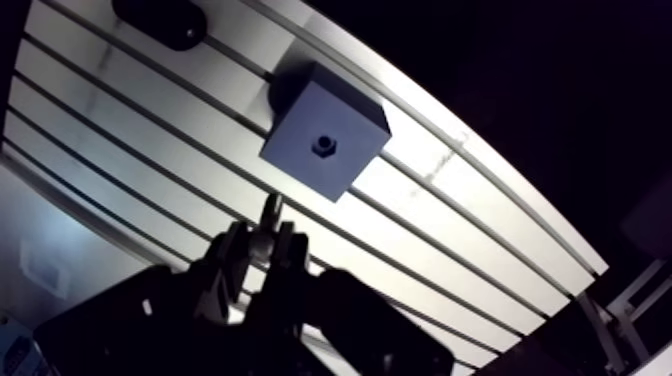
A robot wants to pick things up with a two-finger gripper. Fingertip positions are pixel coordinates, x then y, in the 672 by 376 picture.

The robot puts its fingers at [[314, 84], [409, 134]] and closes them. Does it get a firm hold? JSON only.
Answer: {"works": false, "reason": "finger_hits_object"}

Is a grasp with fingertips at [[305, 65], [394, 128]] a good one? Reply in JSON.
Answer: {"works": true}

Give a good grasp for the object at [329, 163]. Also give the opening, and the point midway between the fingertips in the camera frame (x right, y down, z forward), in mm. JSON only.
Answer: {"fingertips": [[287, 91], [394, 120]], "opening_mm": 90, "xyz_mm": [8, -74, 301]}

